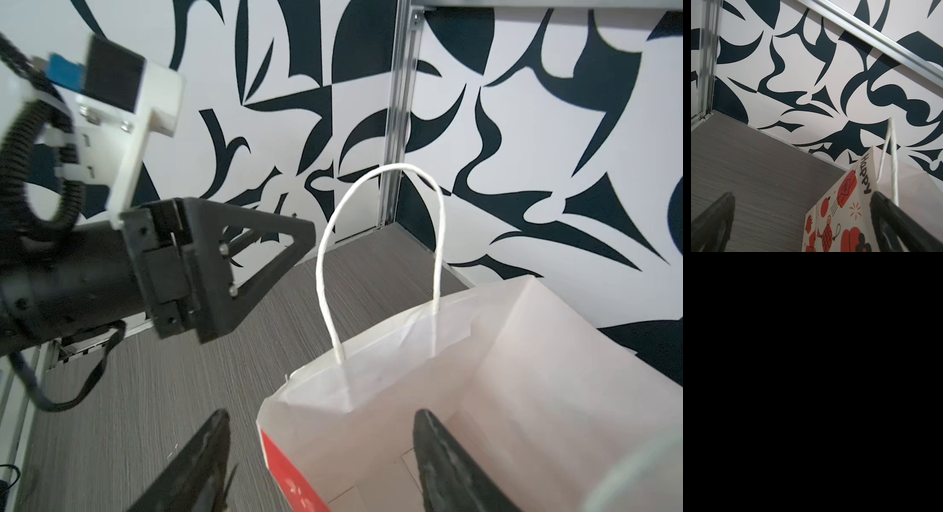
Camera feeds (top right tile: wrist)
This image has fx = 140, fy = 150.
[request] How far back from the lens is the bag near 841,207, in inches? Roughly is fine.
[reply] 9 in
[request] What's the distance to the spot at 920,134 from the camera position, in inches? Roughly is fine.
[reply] 22 in
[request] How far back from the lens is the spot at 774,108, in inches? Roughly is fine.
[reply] 19 in
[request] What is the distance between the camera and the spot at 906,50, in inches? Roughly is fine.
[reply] 15 in
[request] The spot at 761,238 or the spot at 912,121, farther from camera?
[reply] The spot at 912,121
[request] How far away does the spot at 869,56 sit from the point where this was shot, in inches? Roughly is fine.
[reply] 16 in
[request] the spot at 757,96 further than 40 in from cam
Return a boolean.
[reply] False
